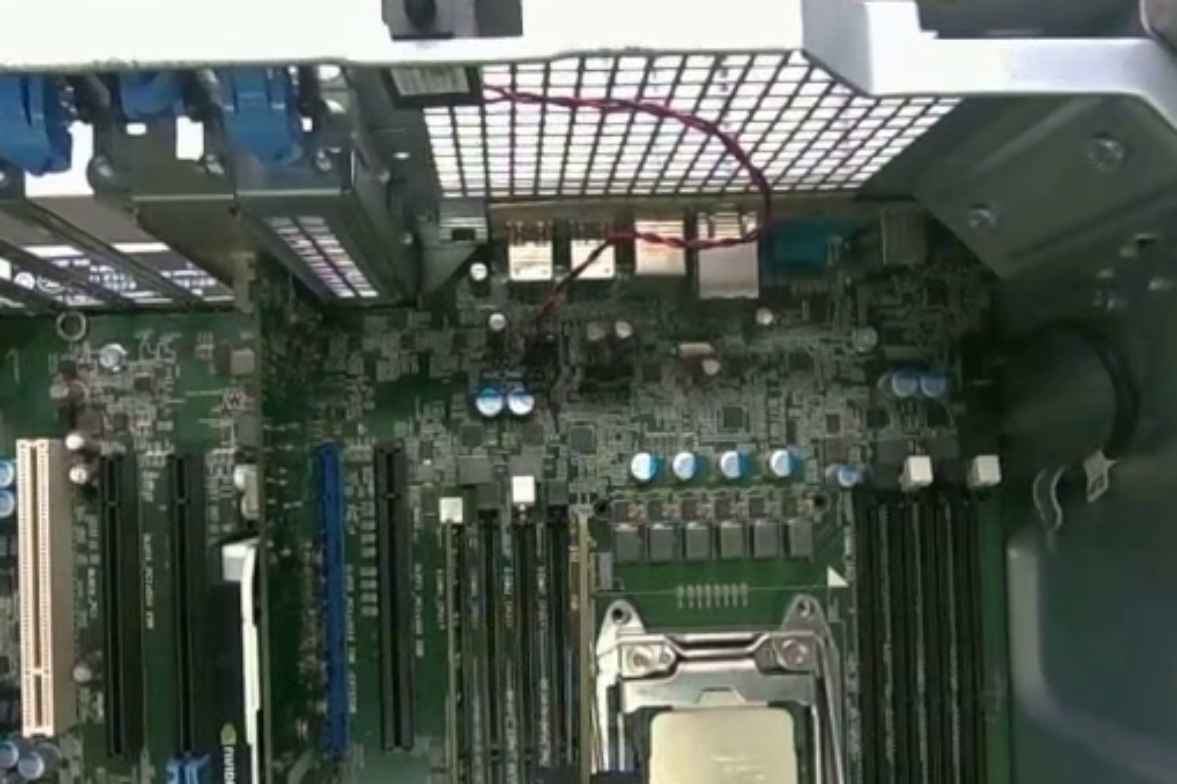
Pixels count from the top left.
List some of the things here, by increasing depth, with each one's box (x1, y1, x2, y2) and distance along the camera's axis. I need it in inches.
1. blue plastic latch: [220, 69, 303, 164]; 6.1 in
2. blue plastic latch: [116, 72, 185, 120]; 6.2 in
3. white PCI slot: [16, 439, 76, 738]; 10.3 in
4. black RAM slot: [97, 456, 146, 759]; 10.4 in
5. blue capacitor: [474, 386, 506, 419]; 10.6 in
6. blue expansion slot: [317, 444, 349, 756]; 10.6 in
7. black RAM slot: [166, 456, 220, 752]; 10.7 in
8. blue capacitor: [920, 370, 950, 400]; 10.7 in
9. black RAM slot: [375, 446, 416, 749]; 10.8 in
10. black RAM slot: [546, 506, 580, 765]; 10.8 in

